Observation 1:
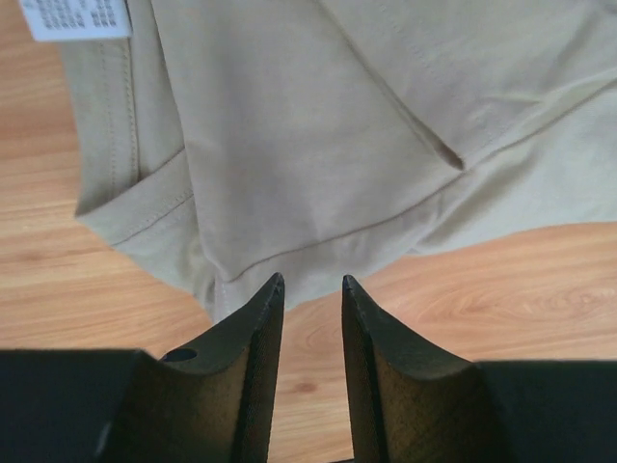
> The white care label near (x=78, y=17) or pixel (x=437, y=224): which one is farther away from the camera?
pixel (x=437, y=224)
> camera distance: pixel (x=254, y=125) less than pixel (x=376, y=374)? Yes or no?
No
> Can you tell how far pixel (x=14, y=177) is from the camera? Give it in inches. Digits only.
6.1
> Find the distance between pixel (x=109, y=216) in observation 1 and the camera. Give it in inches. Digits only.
6.4
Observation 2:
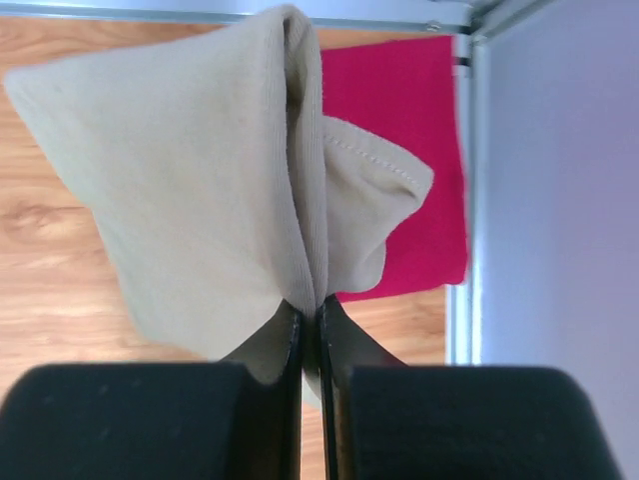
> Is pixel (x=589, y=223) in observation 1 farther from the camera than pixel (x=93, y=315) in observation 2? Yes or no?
No
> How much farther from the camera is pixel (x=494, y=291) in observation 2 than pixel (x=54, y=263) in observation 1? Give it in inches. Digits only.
8.2
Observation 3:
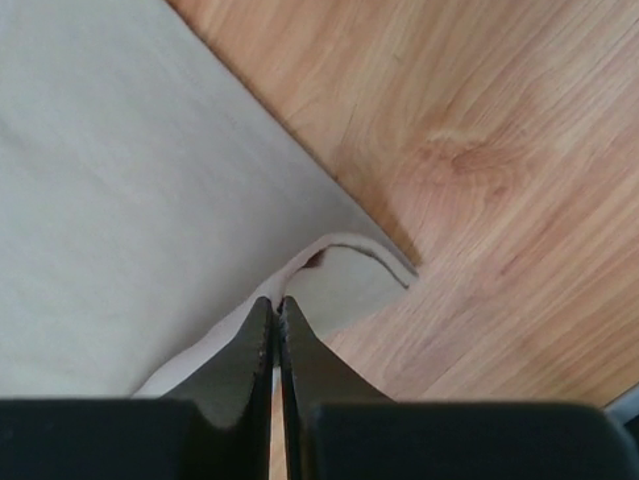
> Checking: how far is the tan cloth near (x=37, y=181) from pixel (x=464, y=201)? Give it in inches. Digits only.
8.8
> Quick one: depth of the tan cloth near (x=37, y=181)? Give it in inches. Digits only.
10.7
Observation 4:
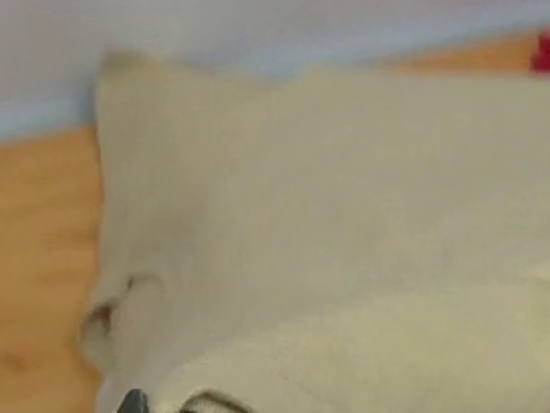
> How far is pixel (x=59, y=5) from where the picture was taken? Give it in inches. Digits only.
26.9
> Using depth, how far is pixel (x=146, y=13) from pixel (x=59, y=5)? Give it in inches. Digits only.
3.1
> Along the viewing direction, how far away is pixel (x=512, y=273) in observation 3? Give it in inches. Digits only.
8.6
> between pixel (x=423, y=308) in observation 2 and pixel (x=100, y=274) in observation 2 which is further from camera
pixel (x=423, y=308) in observation 2
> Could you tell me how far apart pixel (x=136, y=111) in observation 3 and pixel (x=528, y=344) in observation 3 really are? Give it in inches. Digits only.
8.2
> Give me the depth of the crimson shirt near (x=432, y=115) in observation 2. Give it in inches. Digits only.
13.3
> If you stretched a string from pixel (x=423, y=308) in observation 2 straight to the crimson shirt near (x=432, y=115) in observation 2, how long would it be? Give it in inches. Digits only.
7.2
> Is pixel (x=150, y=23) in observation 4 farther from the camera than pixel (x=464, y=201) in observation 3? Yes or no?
Yes
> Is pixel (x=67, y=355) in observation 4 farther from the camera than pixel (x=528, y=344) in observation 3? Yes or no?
Yes
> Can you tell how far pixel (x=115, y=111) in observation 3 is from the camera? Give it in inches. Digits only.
9.5
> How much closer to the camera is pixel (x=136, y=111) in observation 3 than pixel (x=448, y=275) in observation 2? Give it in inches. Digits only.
4.8
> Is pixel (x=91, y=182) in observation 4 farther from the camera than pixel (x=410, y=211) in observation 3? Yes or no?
Yes
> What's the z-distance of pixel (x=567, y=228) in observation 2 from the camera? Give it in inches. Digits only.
11.7
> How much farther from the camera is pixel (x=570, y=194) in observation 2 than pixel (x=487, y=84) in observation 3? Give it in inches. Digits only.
3.8
